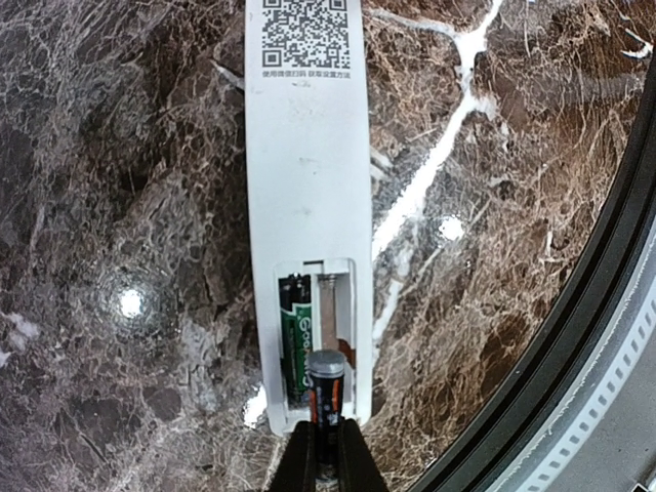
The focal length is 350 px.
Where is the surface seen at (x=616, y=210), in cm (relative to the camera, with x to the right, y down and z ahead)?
(16.8, -2.1, 14.9)

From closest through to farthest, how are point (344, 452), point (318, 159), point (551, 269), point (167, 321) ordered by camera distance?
1. point (344, 452)
2. point (318, 159)
3. point (167, 321)
4. point (551, 269)

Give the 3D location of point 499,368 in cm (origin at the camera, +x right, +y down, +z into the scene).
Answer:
(8.6, 5.8, 14.6)

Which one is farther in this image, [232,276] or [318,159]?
[232,276]

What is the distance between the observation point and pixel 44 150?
9.7 centimetres

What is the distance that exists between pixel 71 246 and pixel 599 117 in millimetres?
249

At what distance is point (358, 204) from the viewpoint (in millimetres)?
99

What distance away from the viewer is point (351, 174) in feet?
0.32

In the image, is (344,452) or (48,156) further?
(48,156)

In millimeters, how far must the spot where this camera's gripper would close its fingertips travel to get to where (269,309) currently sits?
41

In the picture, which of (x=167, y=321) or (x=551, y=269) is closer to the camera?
(x=167, y=321)

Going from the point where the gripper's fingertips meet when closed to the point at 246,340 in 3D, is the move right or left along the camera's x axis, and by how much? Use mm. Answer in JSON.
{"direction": "left", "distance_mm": 28}

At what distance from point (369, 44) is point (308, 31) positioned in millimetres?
34

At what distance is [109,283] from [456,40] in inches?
6.37

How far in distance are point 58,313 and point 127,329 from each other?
0.03 meters

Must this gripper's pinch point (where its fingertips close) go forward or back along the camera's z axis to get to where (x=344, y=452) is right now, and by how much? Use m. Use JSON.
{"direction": "back", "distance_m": 0.019}

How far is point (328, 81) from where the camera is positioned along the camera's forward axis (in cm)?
9.2

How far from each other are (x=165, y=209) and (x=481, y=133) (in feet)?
0.40

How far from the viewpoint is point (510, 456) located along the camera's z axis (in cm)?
16.0

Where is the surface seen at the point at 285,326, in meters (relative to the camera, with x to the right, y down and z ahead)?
(-0.010, 0.024, 0.103)

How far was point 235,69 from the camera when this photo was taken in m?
0.11

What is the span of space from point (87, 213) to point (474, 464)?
217mm

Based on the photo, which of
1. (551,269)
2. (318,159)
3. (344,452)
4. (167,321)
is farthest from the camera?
(551,269)

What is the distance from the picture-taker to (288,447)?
0.249 feet

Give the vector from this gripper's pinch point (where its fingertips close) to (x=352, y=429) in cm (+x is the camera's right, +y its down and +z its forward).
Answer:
(0.6, -0.7, -1.0)

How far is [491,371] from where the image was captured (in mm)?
145

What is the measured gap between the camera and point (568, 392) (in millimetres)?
160
